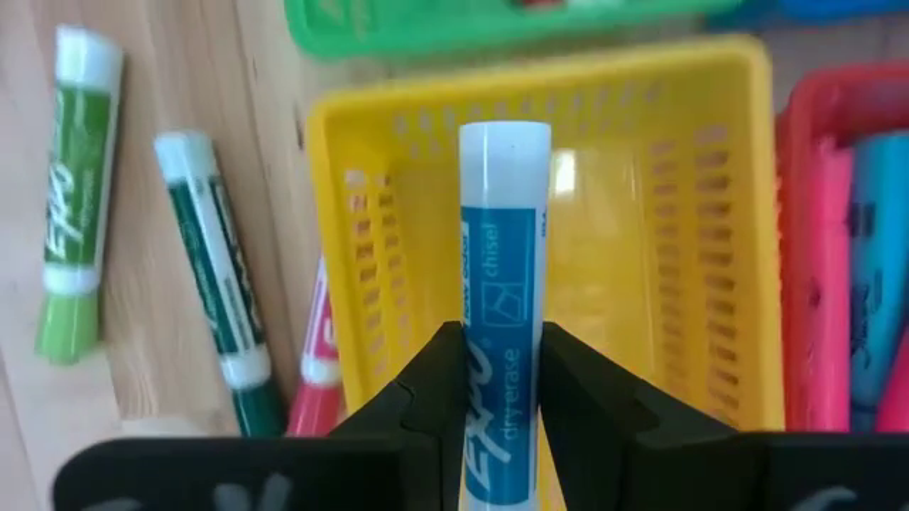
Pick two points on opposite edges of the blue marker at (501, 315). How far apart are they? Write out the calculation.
True size: about 1.5 cm
Edge pixels: (463, 315), (541, 315)
Size in the image = 541 - 463 = 78 px
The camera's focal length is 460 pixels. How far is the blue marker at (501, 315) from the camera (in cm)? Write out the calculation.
Depth = focal length * true size / size in the image = 460 * 1.5 / 78 = 8.8 cm
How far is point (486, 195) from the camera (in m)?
0.08
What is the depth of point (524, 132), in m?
0.08
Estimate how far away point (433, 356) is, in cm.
8.4
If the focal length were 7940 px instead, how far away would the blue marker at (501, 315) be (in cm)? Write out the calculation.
Depth = focal length * true size / size in the image = 7940 * 1.5 / 78 = 152.7 cm
